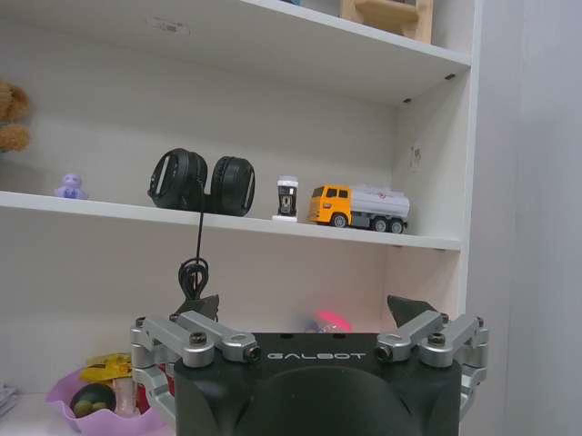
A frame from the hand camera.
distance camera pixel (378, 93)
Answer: 0.80 m or so.
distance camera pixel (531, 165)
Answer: 1.00 m or so.
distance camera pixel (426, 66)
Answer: 0.67 m or so.
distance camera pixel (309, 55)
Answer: 0.67 m or so.
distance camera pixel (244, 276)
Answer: 0.75 m or so.
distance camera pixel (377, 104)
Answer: 0.85 m or so.
